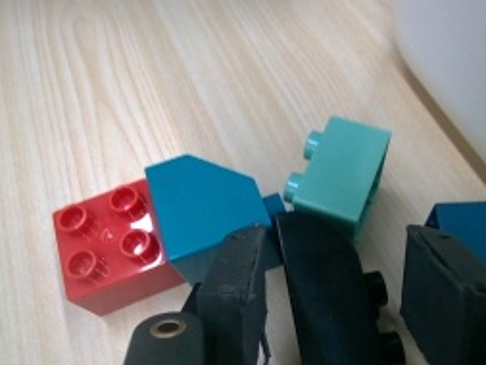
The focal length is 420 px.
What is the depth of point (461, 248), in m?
0.083
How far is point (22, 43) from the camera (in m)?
0.192
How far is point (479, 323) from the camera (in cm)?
6.9
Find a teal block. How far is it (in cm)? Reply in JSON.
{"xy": [329, 193], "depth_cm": 11.4}
